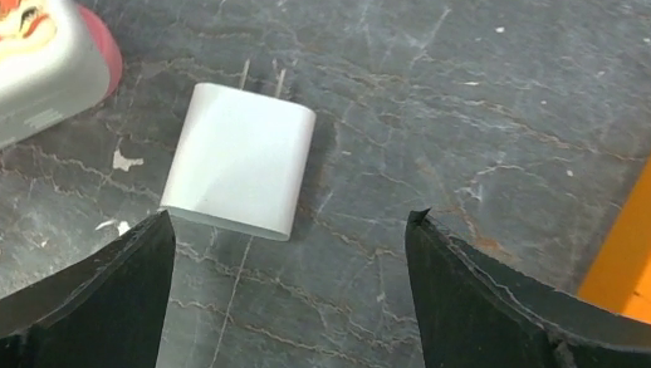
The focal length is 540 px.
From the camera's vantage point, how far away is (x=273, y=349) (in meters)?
0.18

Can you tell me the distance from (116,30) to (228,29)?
0.04 metres

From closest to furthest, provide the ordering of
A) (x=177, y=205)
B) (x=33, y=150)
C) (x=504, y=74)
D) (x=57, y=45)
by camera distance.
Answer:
(x=57, y=45) → (x=177, y=205) → (x=33, y=150) → (x=504, y=74)

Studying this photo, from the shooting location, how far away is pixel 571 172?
213 millimetres

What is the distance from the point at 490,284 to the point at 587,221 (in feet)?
0.44

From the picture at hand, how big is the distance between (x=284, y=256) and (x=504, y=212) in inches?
3.29

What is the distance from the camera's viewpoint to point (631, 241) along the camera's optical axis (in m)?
0.19

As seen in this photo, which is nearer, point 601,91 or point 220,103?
point 220,103

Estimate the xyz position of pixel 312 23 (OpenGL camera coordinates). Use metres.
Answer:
(-0.005, 0.063, -0.210)

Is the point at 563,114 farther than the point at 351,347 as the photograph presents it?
Yes

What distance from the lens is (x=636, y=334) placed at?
0.237 feet

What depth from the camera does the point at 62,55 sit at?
11.0 cm

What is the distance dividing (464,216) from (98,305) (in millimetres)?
144

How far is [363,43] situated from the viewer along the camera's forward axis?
0.692ft

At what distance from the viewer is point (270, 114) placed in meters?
0.17

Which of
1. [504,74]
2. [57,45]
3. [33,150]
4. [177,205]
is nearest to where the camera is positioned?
[57,45]

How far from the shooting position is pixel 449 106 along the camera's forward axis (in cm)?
21.1

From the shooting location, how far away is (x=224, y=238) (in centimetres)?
18.9

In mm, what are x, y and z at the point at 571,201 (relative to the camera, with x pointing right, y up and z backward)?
(93, -6, -211)

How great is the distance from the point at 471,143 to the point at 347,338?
0.282 ft

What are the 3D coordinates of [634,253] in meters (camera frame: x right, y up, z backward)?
(0.104, -0.023, -0.189)

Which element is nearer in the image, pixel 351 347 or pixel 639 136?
pixel 351 347

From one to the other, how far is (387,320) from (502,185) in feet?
0.22
